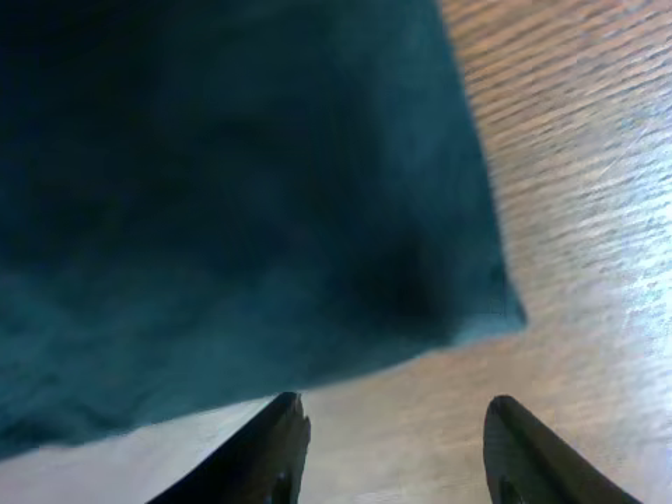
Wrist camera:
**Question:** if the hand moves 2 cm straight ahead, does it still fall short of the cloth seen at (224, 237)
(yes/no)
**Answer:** Yes

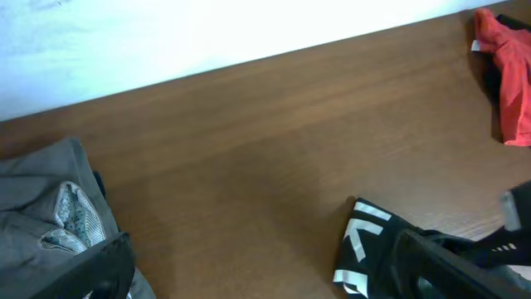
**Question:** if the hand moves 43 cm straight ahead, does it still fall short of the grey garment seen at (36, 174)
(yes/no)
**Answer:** No

